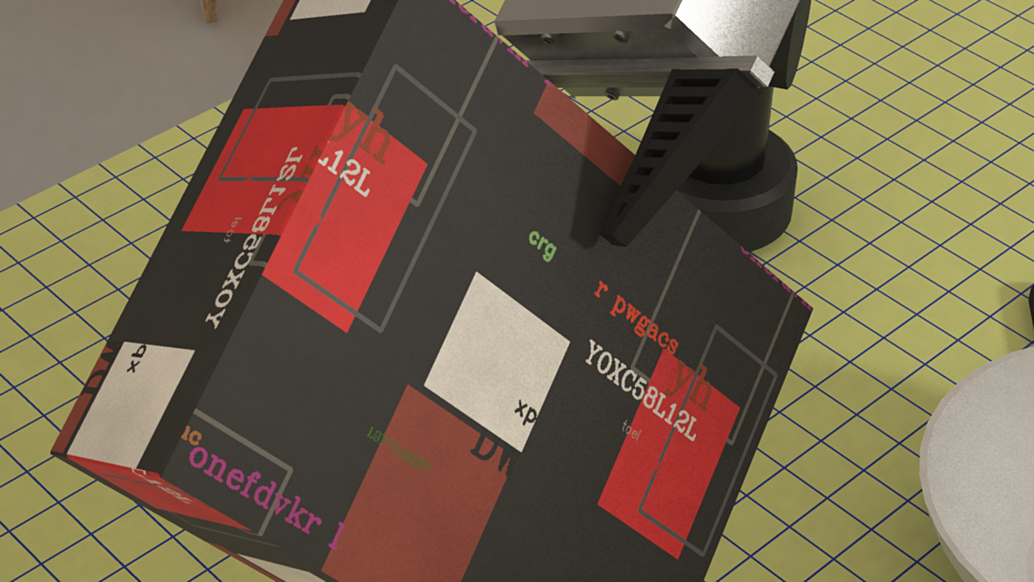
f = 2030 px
[request] Which would the camera see as farther away: point (745, 185) or point (501, 439)? Answer in a sentence.
[reply] Point (745, 185) is farther.
[request] Camera-to-point (986, 420) range? Tell me briefly.
[reply] Maybe 0.856 metres.
[request] Tell me how far into the scene point (353, 250) sits, measured from the camera. Answer in a sentence.
[reply] That's 0.547 metres.
[request] Taking point (439, 114) as the reference, how far behind it is point (518, 21) in depth? Answer in a sentence.
[reply] That's about 0.089 metres.
[request] How much is the distance from point (502, 158) to point (353, 250)? Tell me briefly.
[reply] About 0.058 metres.
